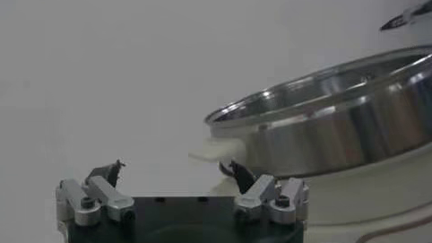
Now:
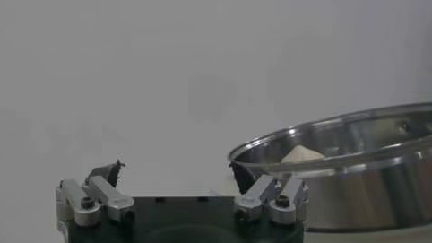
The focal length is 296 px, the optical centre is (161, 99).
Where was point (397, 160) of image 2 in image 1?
[363, 99]
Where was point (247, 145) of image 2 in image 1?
[224, 110]
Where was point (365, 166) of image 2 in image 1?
[334, 108]
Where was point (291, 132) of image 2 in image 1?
[266, 94]
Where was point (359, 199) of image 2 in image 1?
[331, 141]
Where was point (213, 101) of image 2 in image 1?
[187, 73]
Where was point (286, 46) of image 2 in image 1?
[255, 14]
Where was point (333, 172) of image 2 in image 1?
[305, 118]
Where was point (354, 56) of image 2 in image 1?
[321, 21]
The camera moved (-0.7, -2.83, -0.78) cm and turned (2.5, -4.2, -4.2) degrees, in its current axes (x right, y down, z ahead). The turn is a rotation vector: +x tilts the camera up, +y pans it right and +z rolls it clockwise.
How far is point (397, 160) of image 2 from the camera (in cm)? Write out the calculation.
In image 1: (363, 99)
Lens distortion: small
Without the rotation = (363, 99) rotated by (-2.5, 4.2, 4.2) degrees = (396, 129)
Parallax in y = 129 − 160 = -31 px
Pixels from centre = 129 − 99 = 30 px
Depth = (focal length × move down − pixels from centre × move ahead) ÷ parallax = (296 × (-2.83) − 30 × (-0.78)) ÷ (-31) = (-837.68 − (-23.4)) ÷ (-31) = -814.28 ÷ (-31) = 26.3 cm
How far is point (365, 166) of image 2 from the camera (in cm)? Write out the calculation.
In image 1: (334, 108)
Lens distortion: small
Without the rotation = (334, 108) rotated by (-2.5, 4.2, 4.2) degrees = (363, 136)
Parallax in y = 136 − 166 = -30 px
Pixels from centre = 136 − 99 = 37 px
Depth = (focal length × move down − pixels from centre × move ahead) ÷ parallax = (296 × (-2.83) − 37 × (-0.78)) ÷ (-30) = (-837.68 − (-28.86)) ÷ (-30) = -808.82 ÷ (-30) = 27.0 cm
